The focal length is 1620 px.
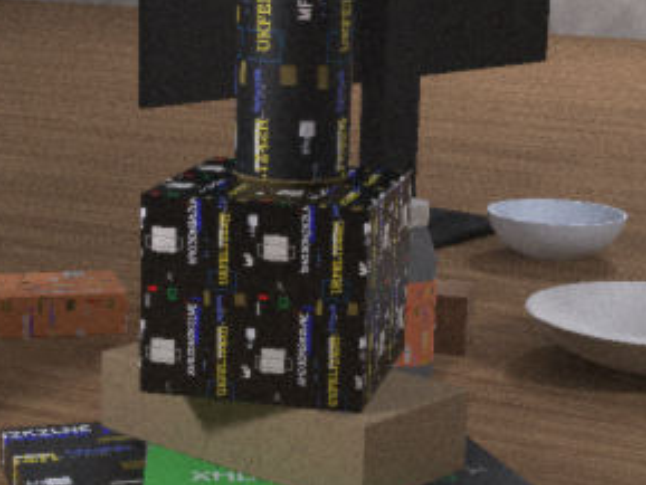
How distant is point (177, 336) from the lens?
0.727 m

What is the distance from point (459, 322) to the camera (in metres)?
1.077

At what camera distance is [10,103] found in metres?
2.299

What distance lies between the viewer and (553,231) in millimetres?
1346

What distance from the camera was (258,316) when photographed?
0.716m

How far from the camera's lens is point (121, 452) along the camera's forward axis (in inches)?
31.83

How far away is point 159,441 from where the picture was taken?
784mm

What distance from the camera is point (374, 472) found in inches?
27.96

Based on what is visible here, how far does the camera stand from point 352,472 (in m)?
0.708
